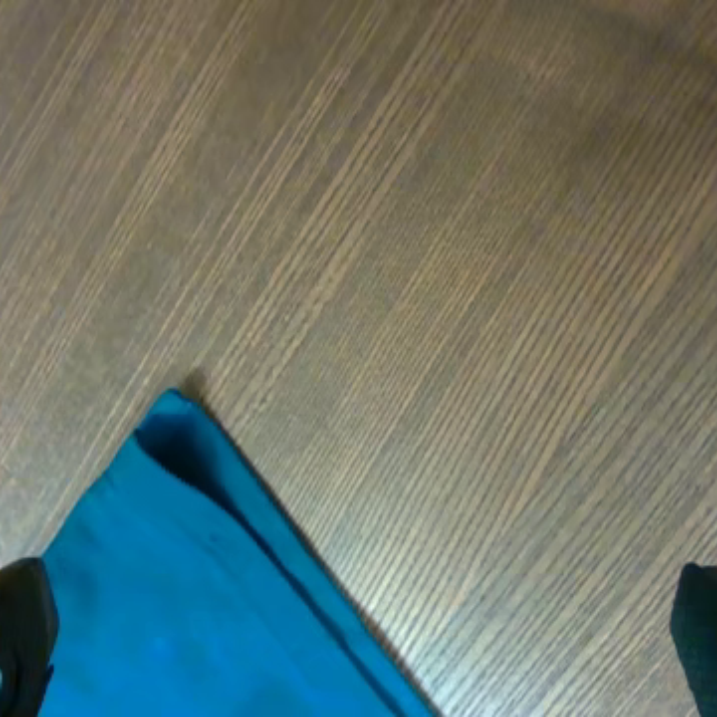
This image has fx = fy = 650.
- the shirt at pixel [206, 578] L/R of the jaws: left
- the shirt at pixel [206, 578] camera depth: 26 centimeters
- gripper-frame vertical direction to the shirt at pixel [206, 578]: down
